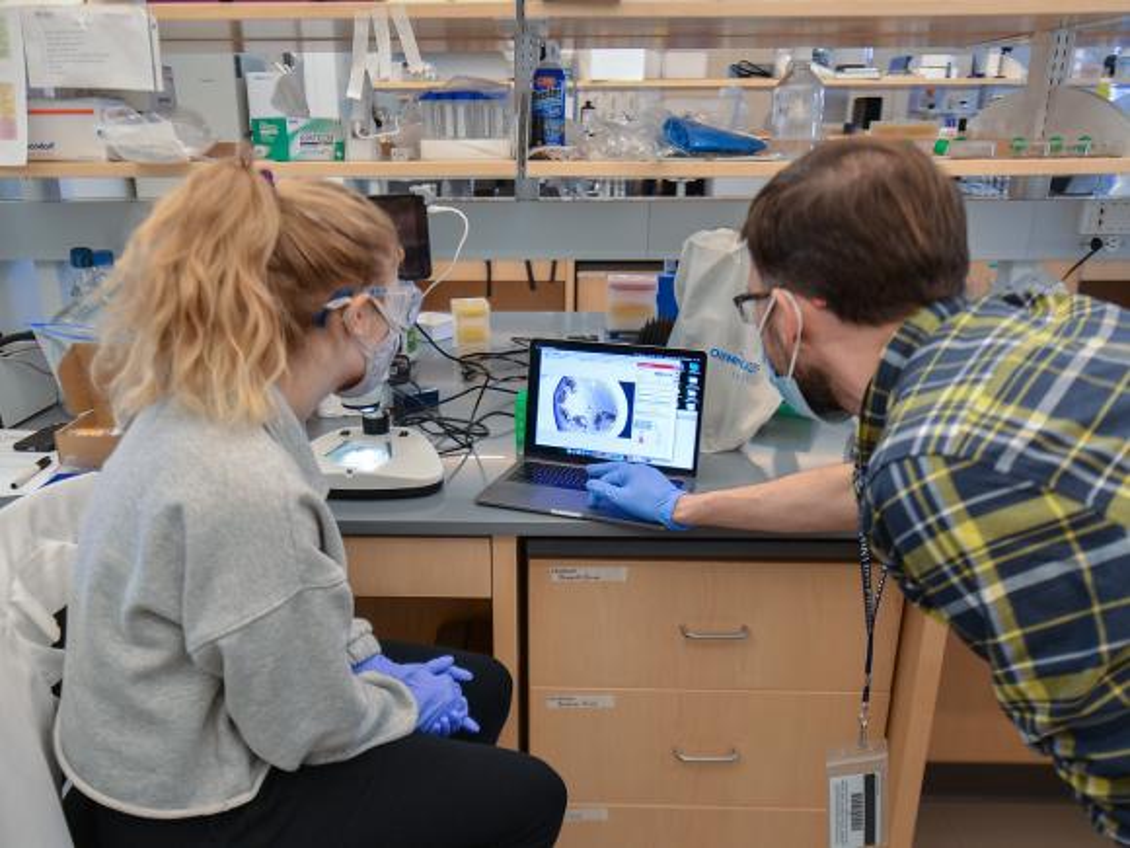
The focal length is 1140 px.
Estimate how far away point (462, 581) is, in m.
1.428
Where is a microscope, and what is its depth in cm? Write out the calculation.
Location: (376, 429)
Edge pixels: (373, 496), (415, 195)
Size in pixels = √((415 - 373)² + (496 - 195)²) = 304 px
True size ≈ 39.5 cm
Depth = focal length · true size / size in pixels = 1140 · 39.5 / 304 = 148.1 cm
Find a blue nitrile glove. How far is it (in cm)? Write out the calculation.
Location: (429, 691)
Edge pixels: (375, 654), (478, 726)
Size in pixels = √((478 - 375)² + (726 - 654)²) = 126 px
True size ≈ 14.4 cm
Depth = focal length · true size / size in pixels = 1140 · 14.4 / 126 = 130.3 cm
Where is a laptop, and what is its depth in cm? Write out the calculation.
Location: (602, 422)
Edge pixels: (476, 500), (706, 359)
Size in pixels = √((706 - 476)² + (500 - 359)²) = 270 px
True size ≈ 35.8 cm
Depth = focal length · true size / size in pixels = 1140 · 35.8 / 270 = 151.2 cm
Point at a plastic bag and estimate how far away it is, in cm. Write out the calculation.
Location: (721, 338)
Edge pixels: (704, 231), (741, 445)
Size in pixels = √((741 - 704)² + (445 - 231)²) = 217 px
True size ≈ 29.8 cm
Depth = focal length · true size / size in pixels = 1140 · 29.8 / 217 = 156.6 cm
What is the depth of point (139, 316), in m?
1.082
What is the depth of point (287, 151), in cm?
175.8
